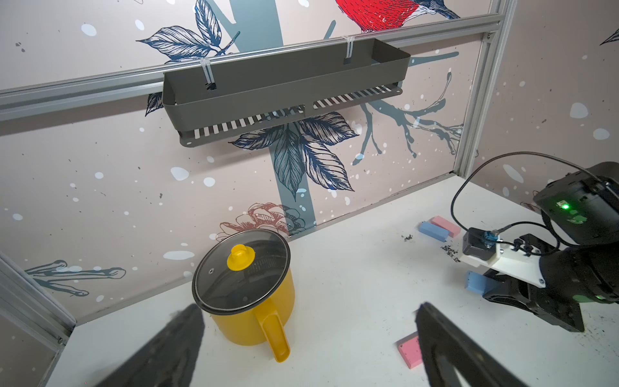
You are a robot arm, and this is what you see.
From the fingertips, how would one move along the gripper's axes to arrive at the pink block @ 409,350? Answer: 16.1 centimetres right, 28.1 centimetres down, 13.7 centimetres forward
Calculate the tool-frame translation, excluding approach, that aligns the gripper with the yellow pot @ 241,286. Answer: 10.6 centimetres left, 20.0 centimetres down
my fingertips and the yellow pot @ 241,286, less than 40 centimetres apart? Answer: yes
